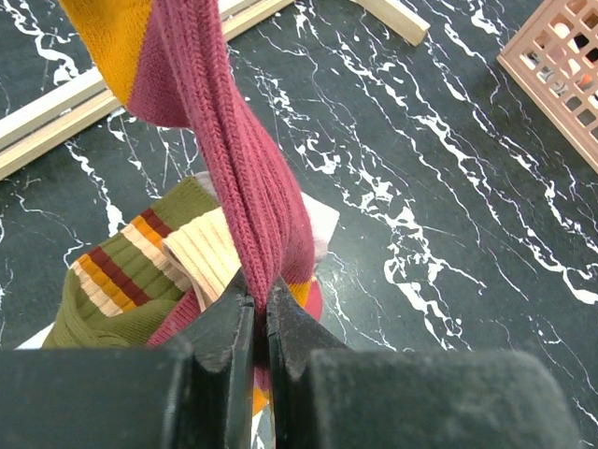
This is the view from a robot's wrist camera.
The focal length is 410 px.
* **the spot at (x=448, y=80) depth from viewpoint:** 45.5 centimeters.
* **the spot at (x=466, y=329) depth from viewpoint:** 33.9 centimeters.
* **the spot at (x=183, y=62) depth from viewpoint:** 9.1 centimeters.
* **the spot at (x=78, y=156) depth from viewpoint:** 32.5 centimeters.
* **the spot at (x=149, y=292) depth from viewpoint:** 27.3 centimeters.
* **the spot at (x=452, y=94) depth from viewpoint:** 44.7 centimeters.
